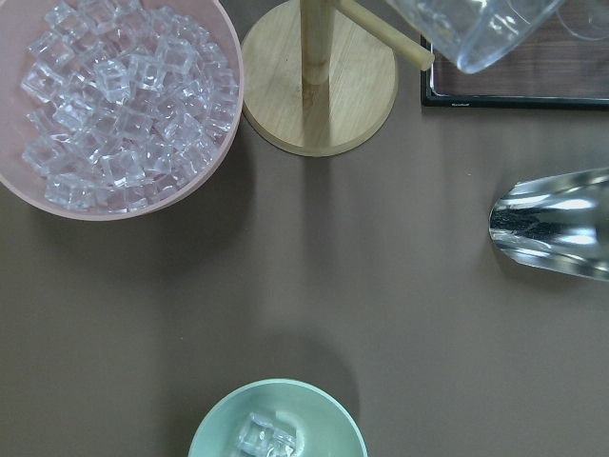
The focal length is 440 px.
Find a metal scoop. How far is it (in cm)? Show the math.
Pixel: (558, 224)
Edges: (548, 177), (548, 269)
Span in the image = 269 - 177 = 92 px
Actual span ~ 8.0 cm
Distance from the camera = focal length * actual span / span in the image = 440 * 8.0 / 92 = 38.3 cm
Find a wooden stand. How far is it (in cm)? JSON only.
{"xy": [318, 106], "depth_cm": 40.1}
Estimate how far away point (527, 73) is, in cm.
41.1
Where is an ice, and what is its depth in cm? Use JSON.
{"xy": [264, 437], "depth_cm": 36.9}
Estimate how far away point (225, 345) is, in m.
0.392
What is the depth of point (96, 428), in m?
0.384
